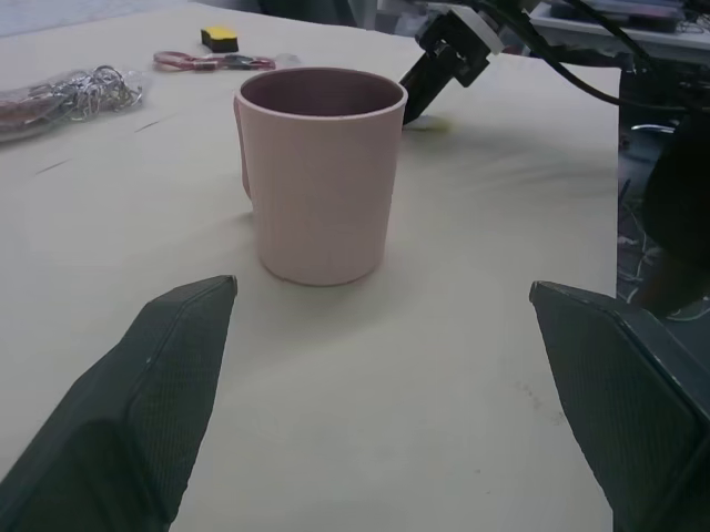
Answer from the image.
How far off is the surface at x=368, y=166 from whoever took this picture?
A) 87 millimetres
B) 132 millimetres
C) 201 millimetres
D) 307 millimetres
C
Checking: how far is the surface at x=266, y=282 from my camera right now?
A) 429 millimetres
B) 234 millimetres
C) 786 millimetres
B
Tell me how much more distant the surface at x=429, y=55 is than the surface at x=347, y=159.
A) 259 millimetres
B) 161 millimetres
B
